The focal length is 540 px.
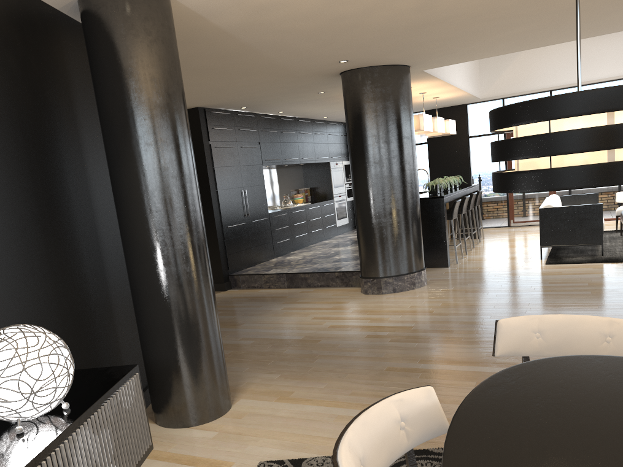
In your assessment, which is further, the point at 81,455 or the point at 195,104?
the point at 195,104

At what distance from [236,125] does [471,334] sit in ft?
18.0

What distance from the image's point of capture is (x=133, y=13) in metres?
3.29

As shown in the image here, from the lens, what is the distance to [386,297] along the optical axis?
6.61 m

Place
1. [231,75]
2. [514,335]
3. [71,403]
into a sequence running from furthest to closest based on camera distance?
[231,75]
[514,335]
[71,403]

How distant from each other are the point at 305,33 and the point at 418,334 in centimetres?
283

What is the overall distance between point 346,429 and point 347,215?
11.3m

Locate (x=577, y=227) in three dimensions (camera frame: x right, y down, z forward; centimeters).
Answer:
(374, -8, 765)

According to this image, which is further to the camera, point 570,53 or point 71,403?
point 570,53

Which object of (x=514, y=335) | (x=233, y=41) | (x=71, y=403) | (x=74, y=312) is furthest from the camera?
(x=233, y=41)

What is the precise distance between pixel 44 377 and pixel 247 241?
7061 millimetres

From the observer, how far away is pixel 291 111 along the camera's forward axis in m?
9.92

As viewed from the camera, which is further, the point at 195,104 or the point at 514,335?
the point at 195,104

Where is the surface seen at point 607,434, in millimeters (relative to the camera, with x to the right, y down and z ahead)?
(795, 538, 1409)

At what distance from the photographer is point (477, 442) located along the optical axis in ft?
4.74

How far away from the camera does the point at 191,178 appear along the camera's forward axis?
3.54m

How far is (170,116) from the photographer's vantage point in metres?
3.42

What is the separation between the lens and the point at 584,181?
1513 millimetres

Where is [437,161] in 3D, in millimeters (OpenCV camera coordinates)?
(2846, -1610, 12469)

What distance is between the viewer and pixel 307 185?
1237 cm

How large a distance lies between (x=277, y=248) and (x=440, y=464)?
23.7 feet

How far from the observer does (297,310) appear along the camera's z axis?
21.3 ft

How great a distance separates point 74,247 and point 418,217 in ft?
15.2
